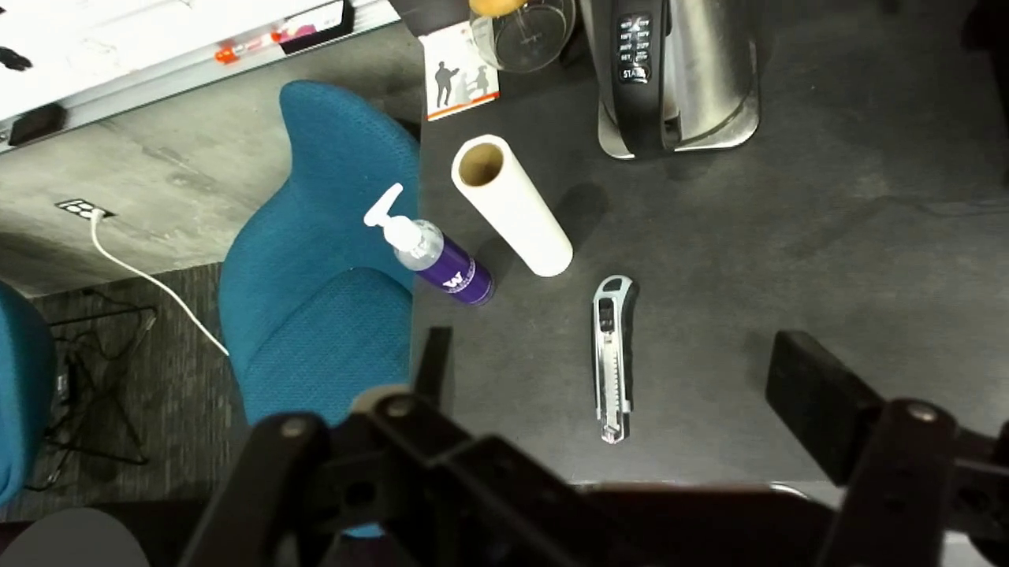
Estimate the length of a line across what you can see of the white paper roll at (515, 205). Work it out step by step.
True span: about 5.1 cm
Edges: (489, 222), (538, 191)
Span in the image = sqrt((538 - 489)^2 + (222 - 191)^2) = 58 px
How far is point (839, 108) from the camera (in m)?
0.579
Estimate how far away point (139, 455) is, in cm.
195.8
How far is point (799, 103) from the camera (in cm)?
59.5
